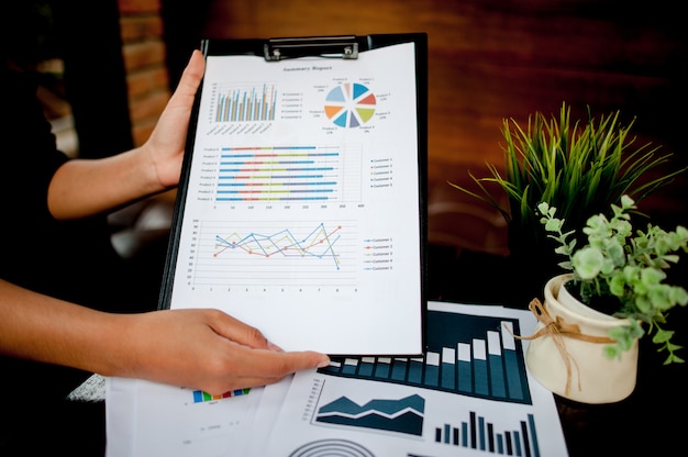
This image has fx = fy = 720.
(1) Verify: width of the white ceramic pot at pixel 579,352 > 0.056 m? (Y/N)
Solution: Y
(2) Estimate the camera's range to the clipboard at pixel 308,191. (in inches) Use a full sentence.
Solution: The clipboard at pixel 308,191 appears at a camera distance of 27.6 in.
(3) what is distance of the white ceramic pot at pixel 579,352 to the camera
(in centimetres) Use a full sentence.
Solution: The white ceramic pot at pixel 579,352 sits 59.7 cm from the camera.
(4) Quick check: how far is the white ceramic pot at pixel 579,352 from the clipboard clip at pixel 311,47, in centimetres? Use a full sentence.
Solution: The straight-line distance between the white ceramic pot at pixel 579,352 and the clipboard clip at pixel 311,47 is 39.5 cm.
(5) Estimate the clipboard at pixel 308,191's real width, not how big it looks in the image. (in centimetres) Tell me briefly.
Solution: Width-wise, the clipboard at pixel 308,191 comes in at 23.8 cm.
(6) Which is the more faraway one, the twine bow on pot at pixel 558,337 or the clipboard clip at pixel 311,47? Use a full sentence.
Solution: Depth comparison of the twine bow on pot at pixel 558,337 and the clipboard clip at pixel 311,47: the farther is the clipboard clip.
